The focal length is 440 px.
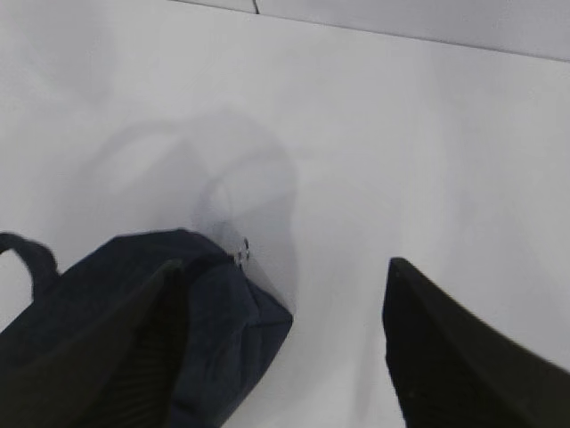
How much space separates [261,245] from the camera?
424mm

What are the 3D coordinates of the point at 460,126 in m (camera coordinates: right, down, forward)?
(0.164, -0.068, 0.416)

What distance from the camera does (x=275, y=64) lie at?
1.514 ft

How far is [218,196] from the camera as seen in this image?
17.41 inches

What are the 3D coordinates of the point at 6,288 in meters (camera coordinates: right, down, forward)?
(-0.293, 0.095, 0.461)

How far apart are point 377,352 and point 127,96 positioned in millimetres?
369

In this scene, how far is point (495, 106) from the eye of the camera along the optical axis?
41.4 centimetres

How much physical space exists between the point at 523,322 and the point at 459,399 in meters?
0.35

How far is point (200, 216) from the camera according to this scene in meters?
0.44

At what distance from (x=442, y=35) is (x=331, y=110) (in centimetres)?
12.4

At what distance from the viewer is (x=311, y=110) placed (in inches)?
17.50

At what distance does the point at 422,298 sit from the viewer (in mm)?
97

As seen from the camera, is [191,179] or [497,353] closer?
[497,353]

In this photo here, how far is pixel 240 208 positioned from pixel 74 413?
1.235ft

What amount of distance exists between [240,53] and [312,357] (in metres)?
0.32

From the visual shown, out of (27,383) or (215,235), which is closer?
(27,383)

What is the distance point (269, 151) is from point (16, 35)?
35.0 cm

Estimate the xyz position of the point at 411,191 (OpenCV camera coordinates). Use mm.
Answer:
(116, -6, 411)

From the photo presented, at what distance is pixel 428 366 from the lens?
3.59 inches

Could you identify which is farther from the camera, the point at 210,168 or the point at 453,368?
the point at 210,168

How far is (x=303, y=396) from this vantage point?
15.37 inches
